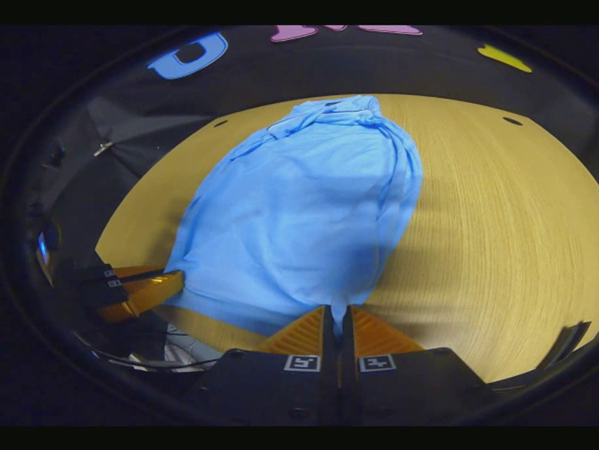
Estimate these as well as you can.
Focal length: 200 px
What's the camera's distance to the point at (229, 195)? 26.3 centimeters
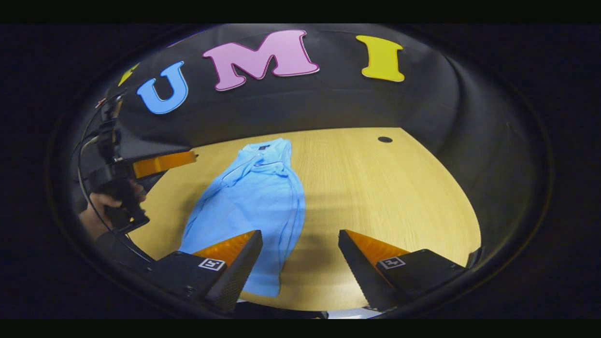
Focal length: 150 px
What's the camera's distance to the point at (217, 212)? 30.7 centimeters
